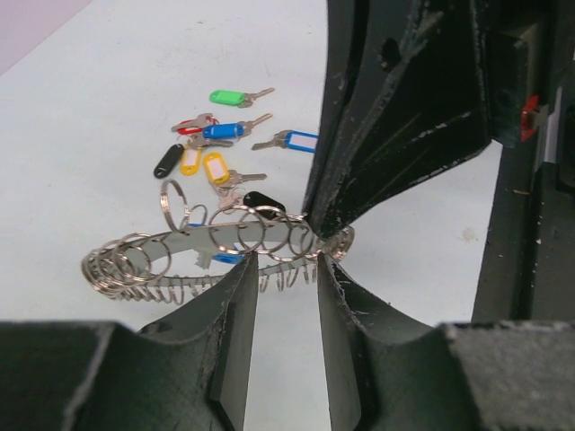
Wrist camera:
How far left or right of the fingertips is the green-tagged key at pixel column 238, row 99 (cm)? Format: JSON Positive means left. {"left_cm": 6.3}
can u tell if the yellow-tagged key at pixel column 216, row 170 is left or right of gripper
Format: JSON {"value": "left"}
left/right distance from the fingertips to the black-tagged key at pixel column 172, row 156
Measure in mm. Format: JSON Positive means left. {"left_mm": 132}
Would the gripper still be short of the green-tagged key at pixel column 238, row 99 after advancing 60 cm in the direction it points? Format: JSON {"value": false}
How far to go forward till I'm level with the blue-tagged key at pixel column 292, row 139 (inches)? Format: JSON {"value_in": 9.6}
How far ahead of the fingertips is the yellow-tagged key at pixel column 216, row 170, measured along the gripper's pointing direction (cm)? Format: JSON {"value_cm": 20.8}
